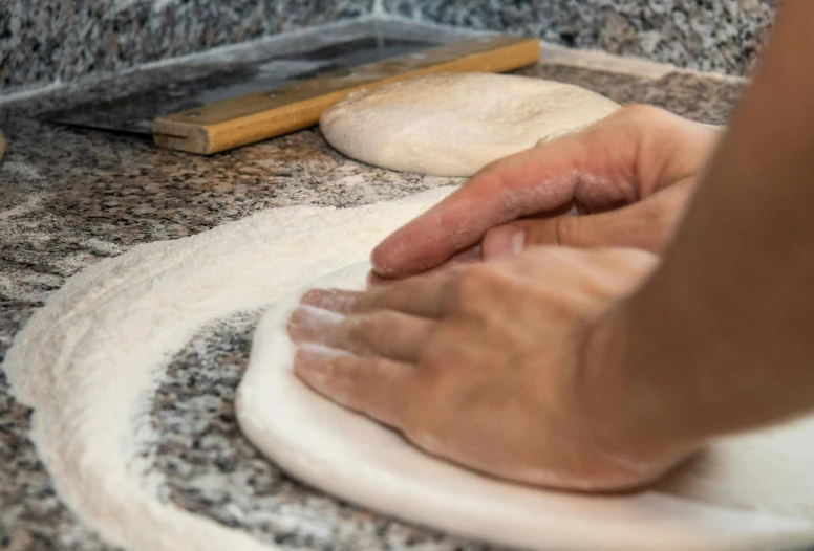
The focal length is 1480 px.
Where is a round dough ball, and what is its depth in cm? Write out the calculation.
Position in the image: (456, 119)
Endpoints: (322, 132), (618, 105)
Size in pixels = √((618 − 322)² + (132 − 105)²) = 297 px
Real size ≈ 17.5 cm
Distance = focal length × real size / size in pixels = 1480 × 17.5 / 297 = 87.2 cm
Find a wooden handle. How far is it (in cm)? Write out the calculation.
Position in the image: (326, 92)
Endpoints: (156, 139), (537, 42)
Size in pixels = √((537 − 156)² + (139 − 42)²) = 393 px
Real size ≈ 24.7 cm
Distance = focal length × real size / size in pixels = 1480 × 24.7 / 393 = 93.0 cm
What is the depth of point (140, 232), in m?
0.749
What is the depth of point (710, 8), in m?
1.042
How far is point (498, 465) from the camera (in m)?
0.503
